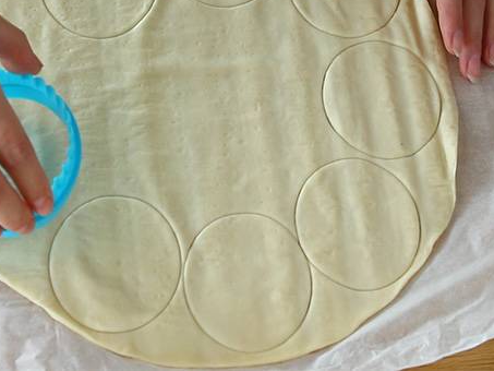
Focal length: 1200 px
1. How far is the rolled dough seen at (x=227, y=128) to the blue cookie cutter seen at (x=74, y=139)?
9.5 cm
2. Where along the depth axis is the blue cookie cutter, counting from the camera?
65.9 cm
